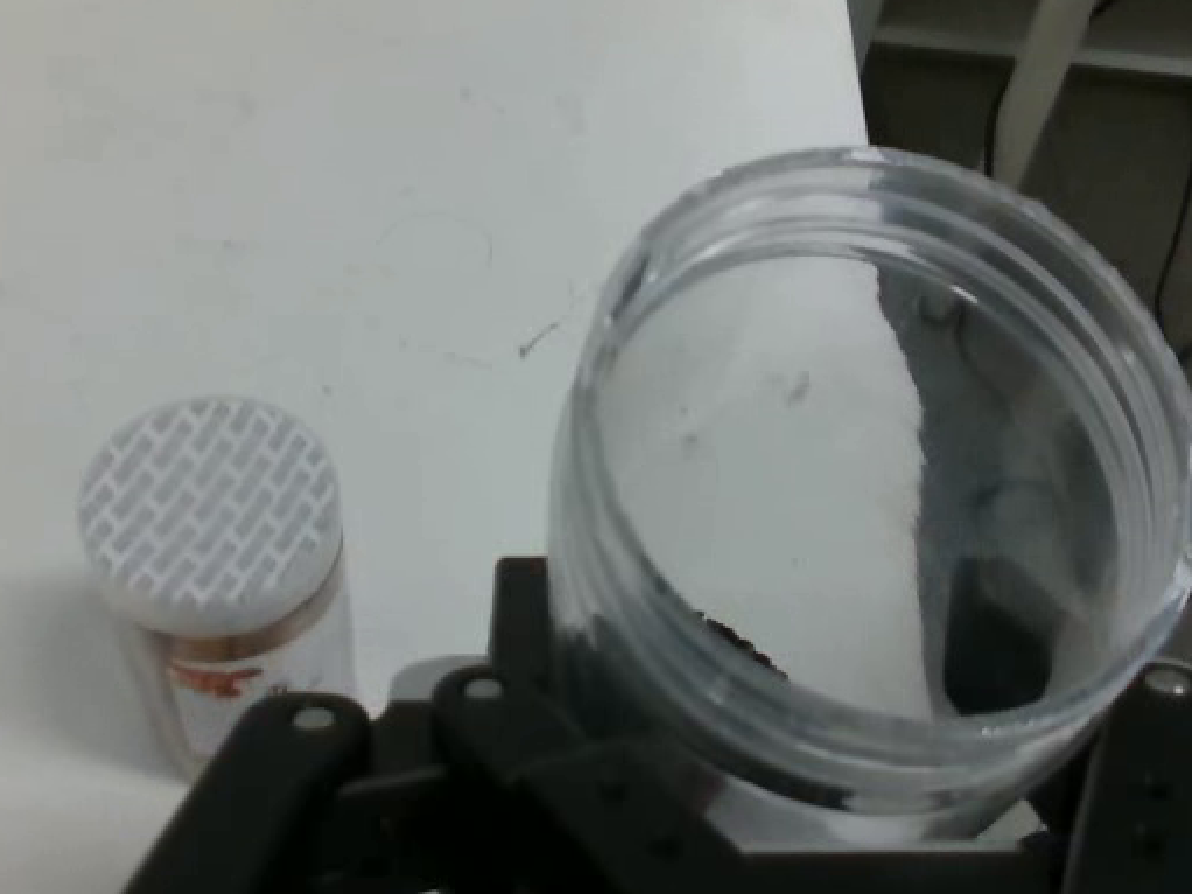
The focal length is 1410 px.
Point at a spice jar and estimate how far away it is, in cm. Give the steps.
Pixel: (211, 524)
Edges: (118, 615), (339, 522)
Size in pixels = sqrt((339 - 118)**2 + (615 - 522)**2) = 240 px
Real size ~ 5.8 cm
Distance = focal length * real size / size in pixels = 1410 * 5.8 / 240 = 34.1 cm
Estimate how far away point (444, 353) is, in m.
0.537
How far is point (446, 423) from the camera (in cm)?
51.7
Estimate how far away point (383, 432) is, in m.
0.513
